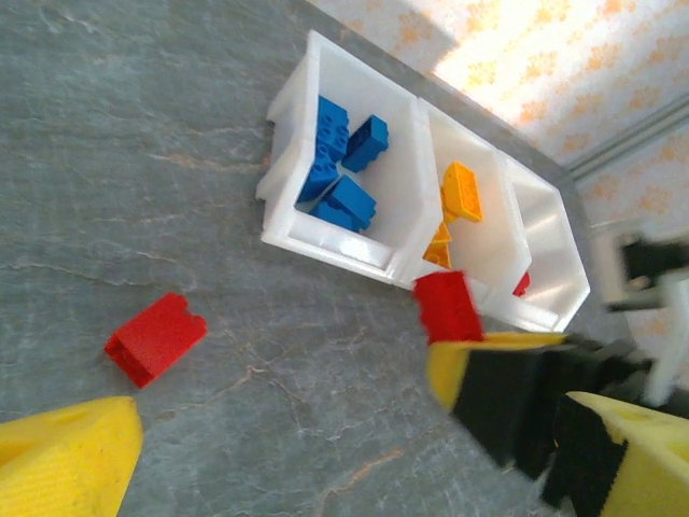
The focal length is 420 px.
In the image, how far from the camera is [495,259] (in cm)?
41.2

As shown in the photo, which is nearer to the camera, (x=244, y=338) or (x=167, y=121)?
(x=244, y=338)

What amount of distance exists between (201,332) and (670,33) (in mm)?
782

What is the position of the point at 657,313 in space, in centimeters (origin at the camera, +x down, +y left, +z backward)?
(8.9, -52.0, -68.5)

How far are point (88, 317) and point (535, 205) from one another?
0.49 m

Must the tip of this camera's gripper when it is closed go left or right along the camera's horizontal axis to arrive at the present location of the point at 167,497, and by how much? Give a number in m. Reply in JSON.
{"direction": "left", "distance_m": 0.092}

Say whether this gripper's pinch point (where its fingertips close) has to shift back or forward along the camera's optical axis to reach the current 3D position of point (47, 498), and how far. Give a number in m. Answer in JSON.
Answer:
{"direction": "back", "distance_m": 0.024}

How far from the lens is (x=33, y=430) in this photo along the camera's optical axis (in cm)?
7.7

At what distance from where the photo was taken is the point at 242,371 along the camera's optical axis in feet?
0.90

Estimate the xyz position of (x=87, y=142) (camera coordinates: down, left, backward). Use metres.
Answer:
(-0.077, 0.167, -0.278)

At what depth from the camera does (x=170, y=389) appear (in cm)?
24.6

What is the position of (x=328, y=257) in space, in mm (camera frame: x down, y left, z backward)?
(-1, 8, -319)

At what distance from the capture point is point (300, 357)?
305 mm

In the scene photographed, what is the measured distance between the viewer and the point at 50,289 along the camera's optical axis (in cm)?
23.1

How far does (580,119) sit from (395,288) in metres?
0.60

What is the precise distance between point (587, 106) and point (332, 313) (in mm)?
671

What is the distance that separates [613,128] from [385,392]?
74.1cm

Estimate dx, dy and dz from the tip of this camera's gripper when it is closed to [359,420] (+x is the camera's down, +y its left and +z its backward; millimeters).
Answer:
(84, -13, -217)

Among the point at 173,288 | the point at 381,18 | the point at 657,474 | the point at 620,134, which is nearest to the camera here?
the point at 657,474

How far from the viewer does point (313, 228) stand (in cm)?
30.6

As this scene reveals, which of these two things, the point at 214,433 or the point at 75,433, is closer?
the point at 75,433

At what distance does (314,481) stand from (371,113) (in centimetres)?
31.8

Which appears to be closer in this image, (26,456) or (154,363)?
(26,456)

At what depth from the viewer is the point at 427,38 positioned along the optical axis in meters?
0.61

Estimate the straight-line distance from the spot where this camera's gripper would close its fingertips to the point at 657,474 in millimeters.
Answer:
56

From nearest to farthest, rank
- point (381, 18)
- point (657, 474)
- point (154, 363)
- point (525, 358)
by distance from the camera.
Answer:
point (657, 474) < point (525, 358) < point (154, 363) < point (381, 18)

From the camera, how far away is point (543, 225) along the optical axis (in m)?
0.52
